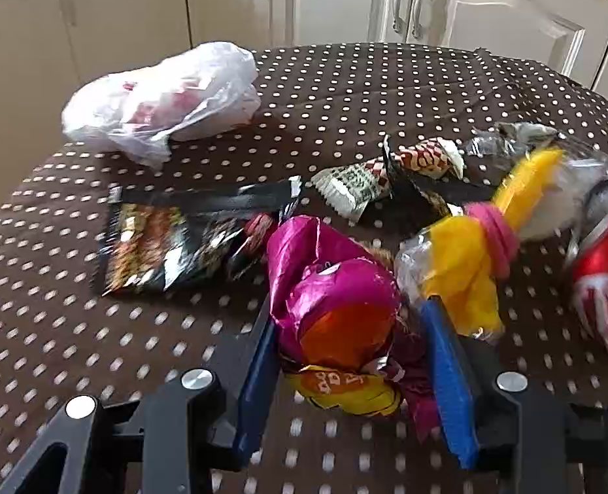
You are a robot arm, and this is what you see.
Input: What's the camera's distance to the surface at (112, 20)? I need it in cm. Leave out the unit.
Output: 96.9
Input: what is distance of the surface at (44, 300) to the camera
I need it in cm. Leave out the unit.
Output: 15.4
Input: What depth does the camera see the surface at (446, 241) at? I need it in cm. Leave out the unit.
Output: 12.7
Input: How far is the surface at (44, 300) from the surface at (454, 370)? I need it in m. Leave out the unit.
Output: 0.166
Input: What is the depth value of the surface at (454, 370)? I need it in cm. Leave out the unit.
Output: 8.3
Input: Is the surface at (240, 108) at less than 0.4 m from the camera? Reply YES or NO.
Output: YES
